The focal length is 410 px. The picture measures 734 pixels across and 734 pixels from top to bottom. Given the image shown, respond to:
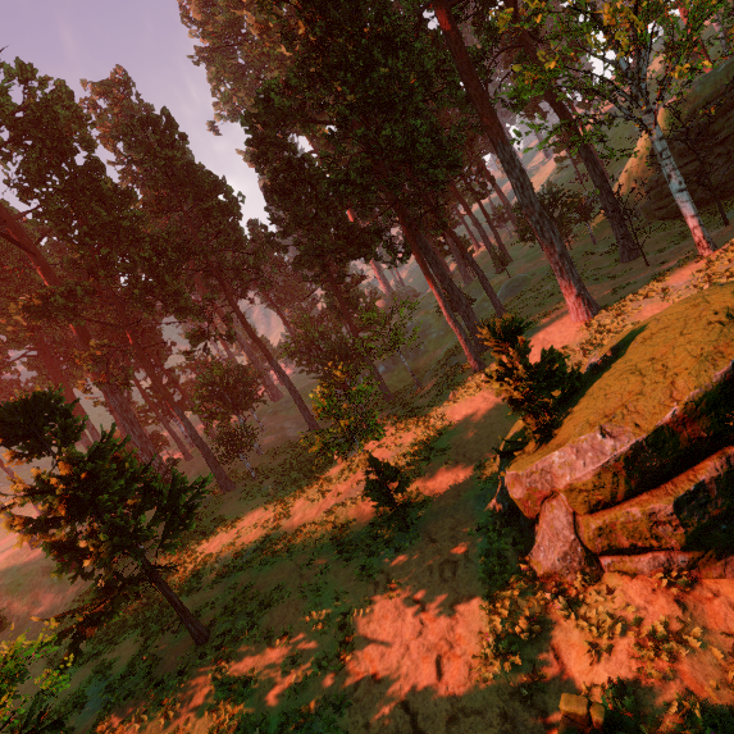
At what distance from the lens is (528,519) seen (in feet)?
40.1

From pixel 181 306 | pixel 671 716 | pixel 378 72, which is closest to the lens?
pixel 671 716

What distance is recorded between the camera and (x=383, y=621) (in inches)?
513

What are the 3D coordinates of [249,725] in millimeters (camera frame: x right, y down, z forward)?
(-3382, 10355, 11984)

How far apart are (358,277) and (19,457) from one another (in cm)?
4886

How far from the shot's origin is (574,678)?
9219 millimetres

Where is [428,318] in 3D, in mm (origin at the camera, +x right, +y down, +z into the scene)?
(7579, -5942, 49821)

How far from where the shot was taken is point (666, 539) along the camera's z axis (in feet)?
28.7

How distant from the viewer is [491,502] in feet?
49.0

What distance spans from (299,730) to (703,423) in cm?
1262

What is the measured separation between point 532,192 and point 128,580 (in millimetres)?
25217

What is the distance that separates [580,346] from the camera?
20.4 m

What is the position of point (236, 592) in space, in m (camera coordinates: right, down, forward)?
(-5.59, 9.70, 17.83)

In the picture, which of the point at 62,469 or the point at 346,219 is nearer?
the point at 62,469

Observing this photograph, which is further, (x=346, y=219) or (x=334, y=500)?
(x=346, y=219)

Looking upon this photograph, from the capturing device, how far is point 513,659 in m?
9.98

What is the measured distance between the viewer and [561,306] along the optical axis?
26.5m

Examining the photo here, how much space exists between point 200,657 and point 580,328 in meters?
23.1

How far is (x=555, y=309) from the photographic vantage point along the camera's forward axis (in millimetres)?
26664

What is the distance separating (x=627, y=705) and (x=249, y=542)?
18.2 metres

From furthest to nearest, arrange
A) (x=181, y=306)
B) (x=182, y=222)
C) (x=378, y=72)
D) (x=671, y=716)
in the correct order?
(x=182, y=222) > (x=181, y=306) > (x=378, y=72) > (x=671, y=716)

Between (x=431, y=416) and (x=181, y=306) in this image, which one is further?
(x=181, y=306)

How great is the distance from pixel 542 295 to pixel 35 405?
30.3 meters
